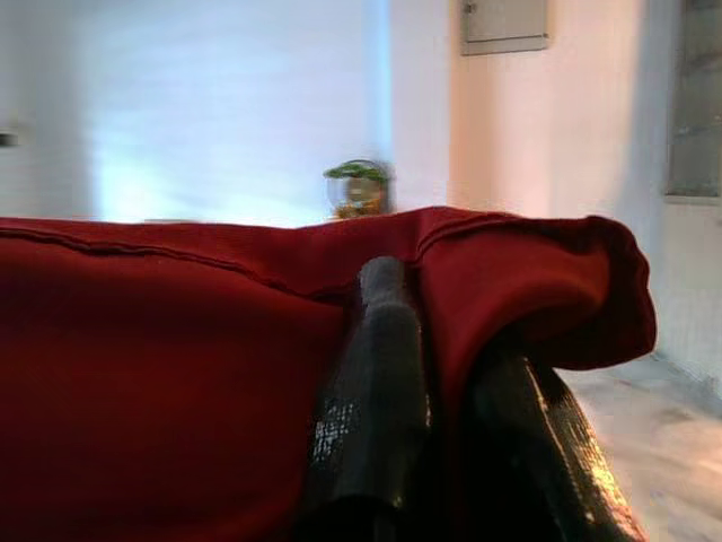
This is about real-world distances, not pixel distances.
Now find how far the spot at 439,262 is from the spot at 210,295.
2 in
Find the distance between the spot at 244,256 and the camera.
4 in
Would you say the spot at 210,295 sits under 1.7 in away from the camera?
No
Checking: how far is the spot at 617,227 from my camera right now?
3 in
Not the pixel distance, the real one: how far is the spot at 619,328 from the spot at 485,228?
1 in
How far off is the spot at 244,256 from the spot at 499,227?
2 in
